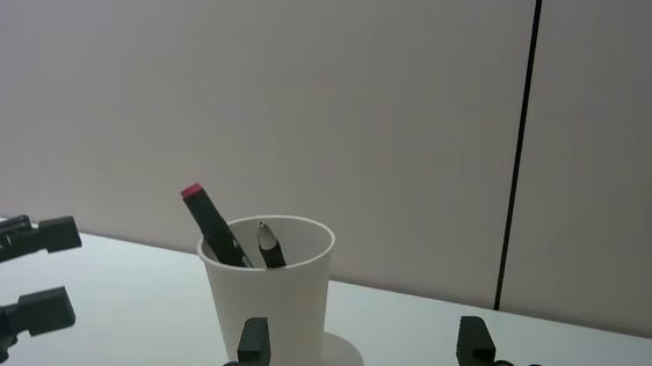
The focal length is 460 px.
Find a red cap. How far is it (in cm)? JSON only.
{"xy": [193, 191], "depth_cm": 29.0}
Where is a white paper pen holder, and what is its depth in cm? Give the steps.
Pixel: (267, 302)
Edges: (215, 303), (325, 316)
Size in the image = sqrt((325 - 215)^2 + (316 - 303)^2) = 111 px
Actual size ≈ 7.2 cm
Distance = focal length * actual size / size in the image = 460 * 7.2 / 111 = 29.8 cm
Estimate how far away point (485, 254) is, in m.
0.42
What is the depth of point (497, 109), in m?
0.37
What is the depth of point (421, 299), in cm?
45.2
